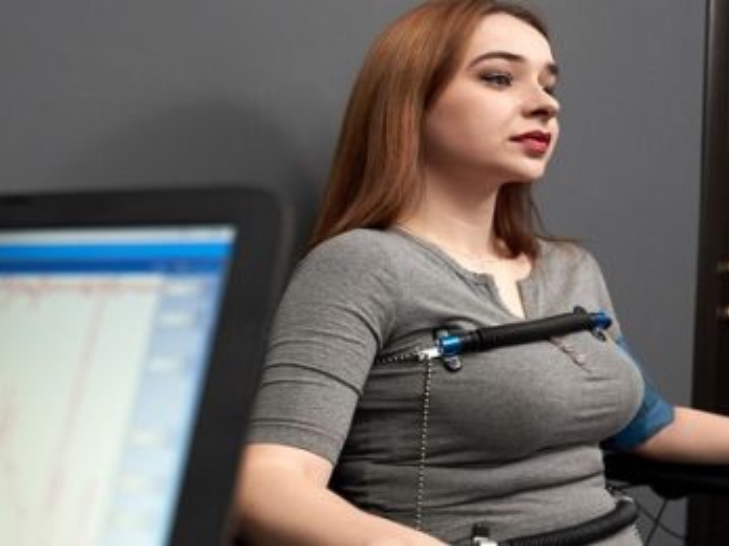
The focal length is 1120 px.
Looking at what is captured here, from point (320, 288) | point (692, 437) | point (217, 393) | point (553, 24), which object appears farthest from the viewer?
point (553, 24)

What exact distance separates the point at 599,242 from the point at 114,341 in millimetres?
1412

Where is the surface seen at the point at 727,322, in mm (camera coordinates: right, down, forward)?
(677, 92, 2127)

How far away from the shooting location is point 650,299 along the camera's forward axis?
1.87 meters

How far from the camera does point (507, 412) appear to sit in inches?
39.9

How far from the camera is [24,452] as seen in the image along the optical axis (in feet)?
1.30

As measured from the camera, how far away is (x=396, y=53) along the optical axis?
1.12 metres

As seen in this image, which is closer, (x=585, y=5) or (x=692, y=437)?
(x=692, y=437)

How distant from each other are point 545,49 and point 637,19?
2.37 ft

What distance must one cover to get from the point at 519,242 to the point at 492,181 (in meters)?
0.13

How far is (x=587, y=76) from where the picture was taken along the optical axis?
1.69m

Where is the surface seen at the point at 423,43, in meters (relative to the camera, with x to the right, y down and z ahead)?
(0.06, -0.23, 1.12)

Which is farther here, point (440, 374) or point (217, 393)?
point (440, 374)

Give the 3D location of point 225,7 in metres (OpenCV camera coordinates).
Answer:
(-0.14, -0.26, 1.09)

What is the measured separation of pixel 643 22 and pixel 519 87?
0.79 metres

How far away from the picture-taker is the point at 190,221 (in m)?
0.41

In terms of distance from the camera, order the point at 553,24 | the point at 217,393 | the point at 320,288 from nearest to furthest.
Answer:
the point at 217,393 < the point at 320,288 < the point at 553,24

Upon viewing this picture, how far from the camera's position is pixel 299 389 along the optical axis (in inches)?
36.3

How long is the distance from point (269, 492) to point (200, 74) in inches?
16.6

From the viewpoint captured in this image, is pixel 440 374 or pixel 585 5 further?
pixel 585 5

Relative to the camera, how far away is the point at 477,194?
117 cm

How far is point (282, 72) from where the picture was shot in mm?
1179

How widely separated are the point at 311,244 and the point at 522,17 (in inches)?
12.8
